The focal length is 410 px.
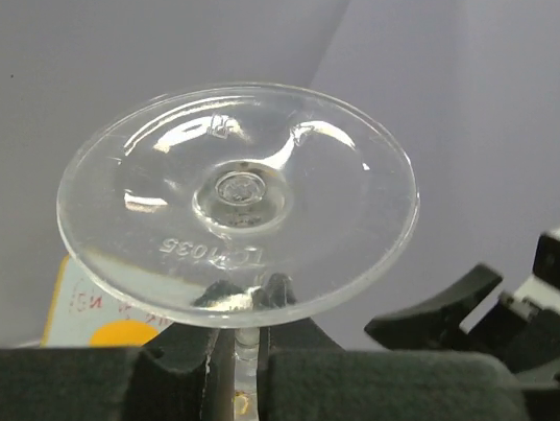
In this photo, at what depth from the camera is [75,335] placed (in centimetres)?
63.3

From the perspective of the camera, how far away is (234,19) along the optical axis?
0.699 metres

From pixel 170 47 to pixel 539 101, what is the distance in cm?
62.3

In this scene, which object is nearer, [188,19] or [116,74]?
[116,74]

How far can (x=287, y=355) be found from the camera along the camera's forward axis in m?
0.034

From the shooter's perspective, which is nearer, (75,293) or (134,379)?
(134,379)

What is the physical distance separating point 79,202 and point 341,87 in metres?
0.897

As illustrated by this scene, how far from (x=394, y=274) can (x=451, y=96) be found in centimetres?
37.3

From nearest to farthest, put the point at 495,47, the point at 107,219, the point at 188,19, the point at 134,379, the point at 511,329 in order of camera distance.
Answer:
the point at 134,379
the point at 107,219
the point at 511,329
the point at 188,19
the point at 495,47

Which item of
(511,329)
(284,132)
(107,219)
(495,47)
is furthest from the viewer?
(495,47)

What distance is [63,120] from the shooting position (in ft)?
1.875

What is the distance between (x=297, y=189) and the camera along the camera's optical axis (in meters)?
0.090

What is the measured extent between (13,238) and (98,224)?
0.655 meters

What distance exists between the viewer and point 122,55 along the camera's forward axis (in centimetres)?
58.3

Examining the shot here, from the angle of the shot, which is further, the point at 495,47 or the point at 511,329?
the point at 495,47

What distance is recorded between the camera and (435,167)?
813 mm

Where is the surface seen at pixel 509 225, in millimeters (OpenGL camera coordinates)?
(418, -27, -747)

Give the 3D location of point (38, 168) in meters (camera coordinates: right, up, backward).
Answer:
(-0.350, 0.060, -0.582)

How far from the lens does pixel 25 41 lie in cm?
48.2

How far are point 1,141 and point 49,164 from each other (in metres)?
0.076

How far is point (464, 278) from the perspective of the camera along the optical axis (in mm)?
322

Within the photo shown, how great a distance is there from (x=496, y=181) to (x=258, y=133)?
76.9 cm

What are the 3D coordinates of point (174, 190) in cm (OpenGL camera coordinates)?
(-2.3, 0.4, -8.9)
